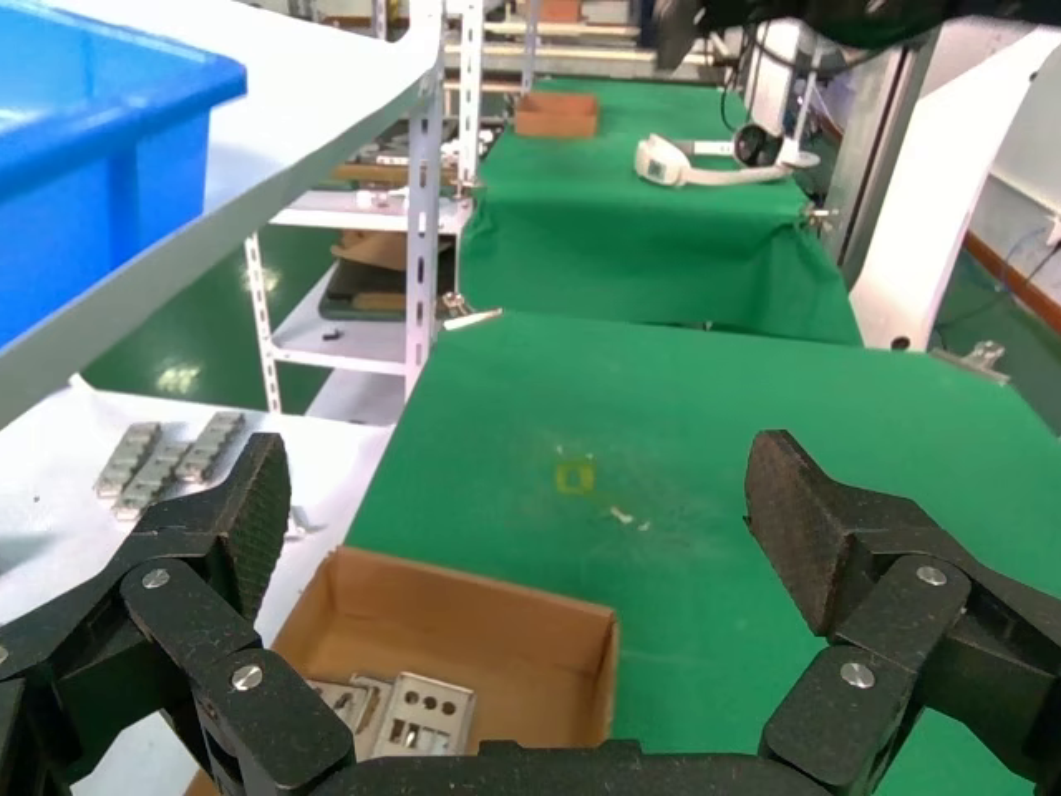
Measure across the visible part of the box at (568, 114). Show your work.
Physical span ~ 18.2 cm
Edge pixels: (516, 114), (597, 114)
Span in the image = 597 - 516 = 81 px
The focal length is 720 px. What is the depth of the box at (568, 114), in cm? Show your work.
Depth = focal length * physical span / span in the image = 720 * 18.2 / 81 = 161.8 cm
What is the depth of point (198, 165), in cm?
28.0
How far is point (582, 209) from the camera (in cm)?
127.1
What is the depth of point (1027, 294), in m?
2.868
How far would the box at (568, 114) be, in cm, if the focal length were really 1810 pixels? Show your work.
Depth = focal length * physical span / span in the image = 1810 * 18.2 / 81 = 406.7 cm
